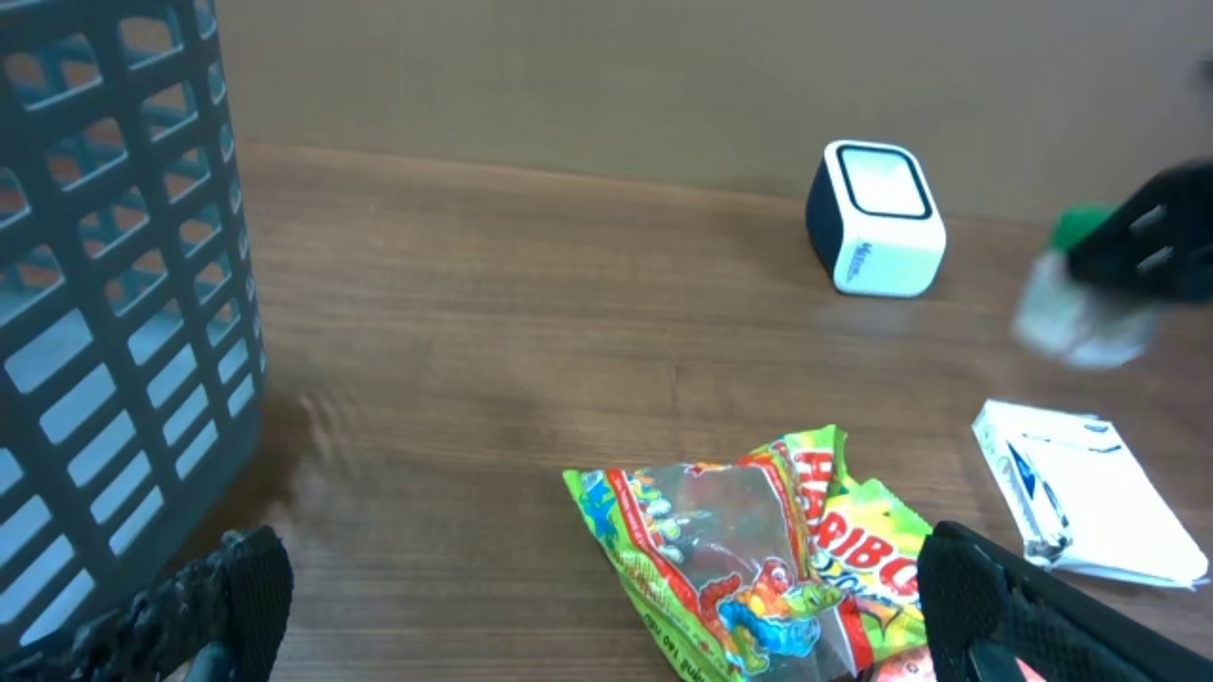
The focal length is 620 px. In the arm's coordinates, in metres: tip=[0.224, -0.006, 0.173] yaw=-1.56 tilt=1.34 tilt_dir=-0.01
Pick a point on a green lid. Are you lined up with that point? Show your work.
Green lid: pixel (1081, 220)
Where the gripper would land if it went straight down: below the image
Offset right in the image ≈ 0.286 m
Offset up in the image ≈ 0.272 m
Image right, in the arm's axes = (cos(yaw), sin(yaw)) = (cos(-1.56), sin(-1.56)) = (0.011, -1.000)
Image up, in the arm's axes = (-sin(yaw), cos(yaw)) = (1.000, 0.011)
Move = offset right * image right + offset up * image up = 0.286 * (0.011, -1.000) + 0.272 * (1.000, 0.011) = (0.275, -0.283) m
Target = tip + move = (0.224, -0.006) + (0.275, -0.283) = (0.499, -0.289) m
Length of the move = sqrt(0.275^2 + (-0.283)^2) = 0.395 m
Lined up (within 0.02 m)? 0.395 >= 0.02, so no
